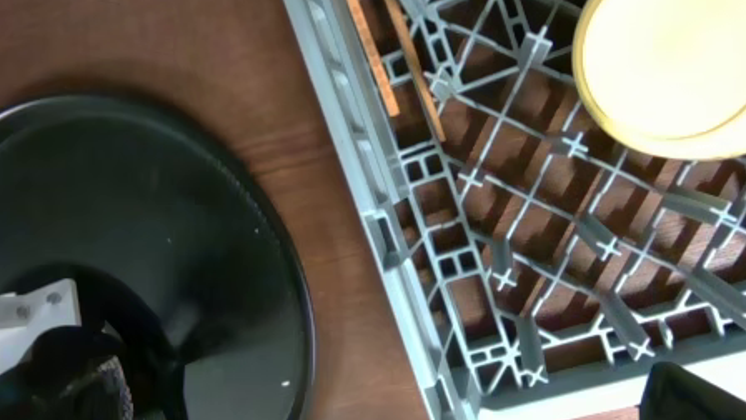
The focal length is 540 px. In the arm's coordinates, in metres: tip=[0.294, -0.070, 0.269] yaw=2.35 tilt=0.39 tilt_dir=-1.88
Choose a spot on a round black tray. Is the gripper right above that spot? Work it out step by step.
Round black tray: at (89, 190)
Going straight down, the gripper lands at: (459, 211)
Offset right in the picture ≈ -0.289 m
Offset up in the picture ≈ 0.005 m
Picture right, in the arm's axes = (cos(yaw), sin(yaw)) = (cos(2.35), sin(2.35)) = (-0.703, 0.711)
Picture up, in the arm's axes = (-sin(yaw), cos(yaw)) = (-0.711, -0.703)
Move = offset right × picture right + offset up × picture up = -0.289 × (-0.703, 0.711) + 0.005 × (-0.711, -0.703) = (0.200, -0.209) m
New position = tip + move = (0.294, -0.070) + (0.200, -0.209) = (0.494, -0.279) m
Distance to move = √(0.200² + (-0.209)²) = 0.289 m
Lined up (within 0.02 m)? 0.289 ≥ 0.02, so no
